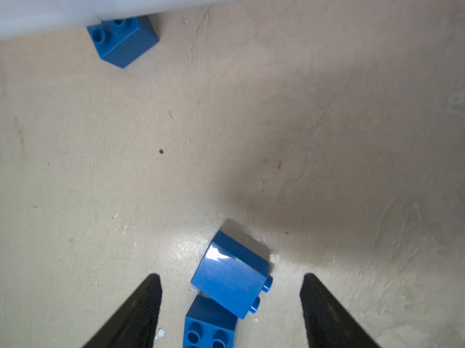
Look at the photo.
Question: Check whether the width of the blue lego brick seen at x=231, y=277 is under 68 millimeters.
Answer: Yes

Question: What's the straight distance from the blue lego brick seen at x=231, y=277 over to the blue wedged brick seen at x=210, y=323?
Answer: My estimate is 31 millimeters.

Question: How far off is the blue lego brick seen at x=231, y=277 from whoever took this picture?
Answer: The depth is 128 millimeters.

